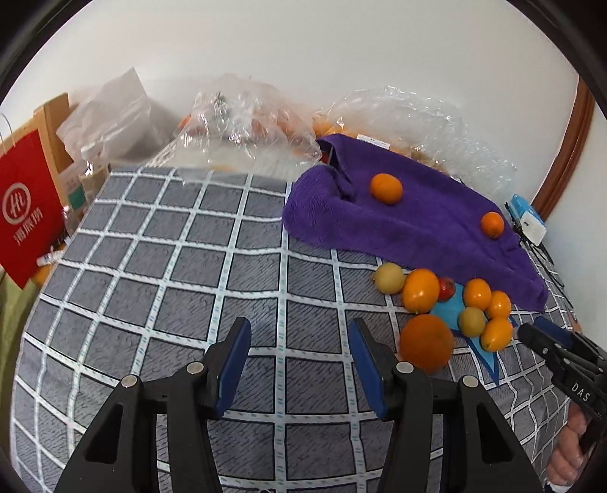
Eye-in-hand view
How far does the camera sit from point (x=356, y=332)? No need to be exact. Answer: 10 centimetres.
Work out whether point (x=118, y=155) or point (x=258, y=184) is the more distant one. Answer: Point (x=118, y=155).
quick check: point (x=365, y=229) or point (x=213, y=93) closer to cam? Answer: Point (x=365, y=229).
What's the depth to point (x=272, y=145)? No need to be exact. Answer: 26 centimetres.
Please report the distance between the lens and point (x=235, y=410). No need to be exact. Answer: 10 centimetres.
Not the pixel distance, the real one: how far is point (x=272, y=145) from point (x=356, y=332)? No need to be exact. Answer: 24 centimetres.
